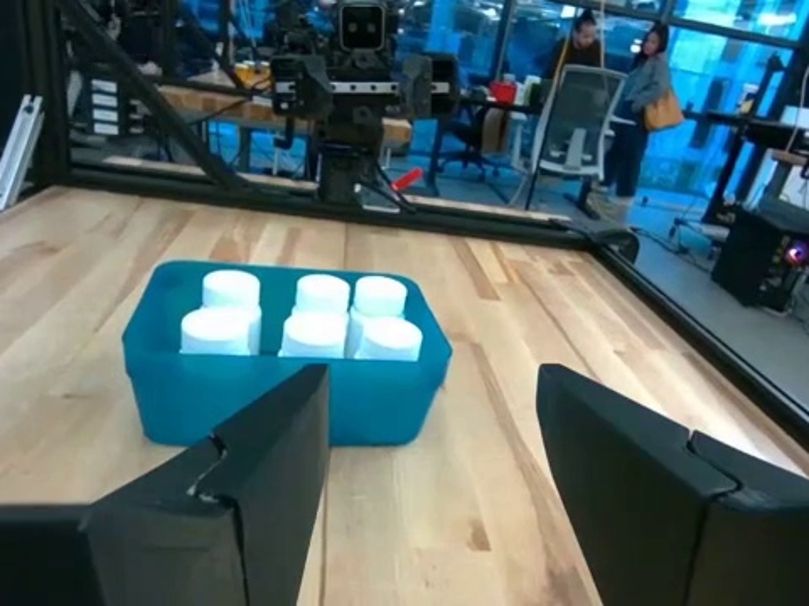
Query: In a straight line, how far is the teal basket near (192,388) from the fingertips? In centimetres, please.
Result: 21.4
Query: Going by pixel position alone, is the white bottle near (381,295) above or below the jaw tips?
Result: above
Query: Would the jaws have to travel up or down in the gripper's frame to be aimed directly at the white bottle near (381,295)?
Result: down
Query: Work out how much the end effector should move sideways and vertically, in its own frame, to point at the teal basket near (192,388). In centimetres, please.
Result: 11.7 to the left / 8.7 down
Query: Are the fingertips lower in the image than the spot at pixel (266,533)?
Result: no
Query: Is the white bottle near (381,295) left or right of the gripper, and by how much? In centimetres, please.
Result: 2.1 to the left
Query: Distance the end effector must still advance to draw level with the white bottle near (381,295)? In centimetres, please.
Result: 25.8
